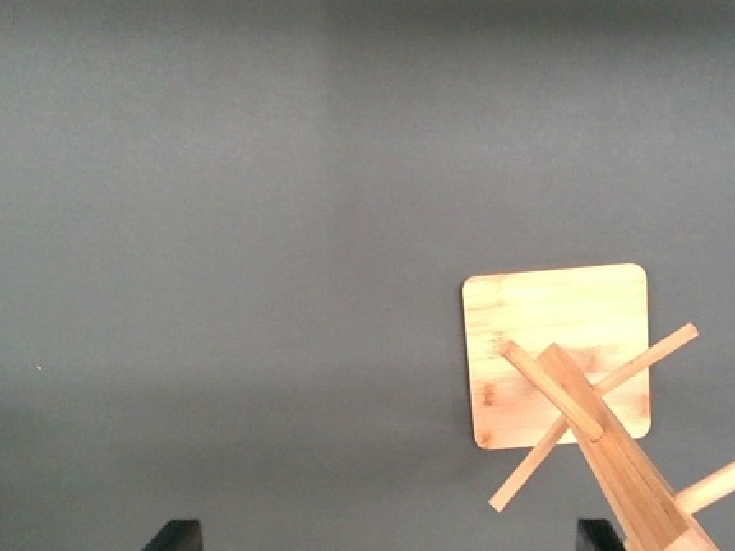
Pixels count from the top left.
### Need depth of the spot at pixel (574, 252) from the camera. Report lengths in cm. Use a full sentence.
The distance from the camera to the spot at pixel (574, 252) is 56 cm.

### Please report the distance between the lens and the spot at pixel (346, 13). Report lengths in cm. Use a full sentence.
The depth of the spot at pixel (346, 13) is 56 cm.

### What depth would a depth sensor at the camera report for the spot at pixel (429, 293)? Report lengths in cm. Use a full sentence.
Along the camera's viewing axis, the spot at pixel (429, 293) is 57 cm out.

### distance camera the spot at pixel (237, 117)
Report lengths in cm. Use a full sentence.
The z-distance from the camera to the spot at pixel (237, 117) is 58 cm.

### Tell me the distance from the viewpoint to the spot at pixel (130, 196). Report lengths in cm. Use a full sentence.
The spot at pixel (130, 196) sits 60 cm from the camera.

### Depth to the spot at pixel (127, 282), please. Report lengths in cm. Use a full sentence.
The depth of the spot at pixel (127, 282) is 61 cm.

